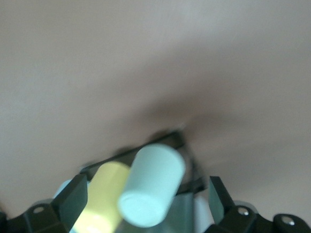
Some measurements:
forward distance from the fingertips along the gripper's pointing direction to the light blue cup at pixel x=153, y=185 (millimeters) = 82
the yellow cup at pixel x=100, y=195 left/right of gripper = left
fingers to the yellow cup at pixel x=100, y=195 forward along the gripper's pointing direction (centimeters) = 10.1
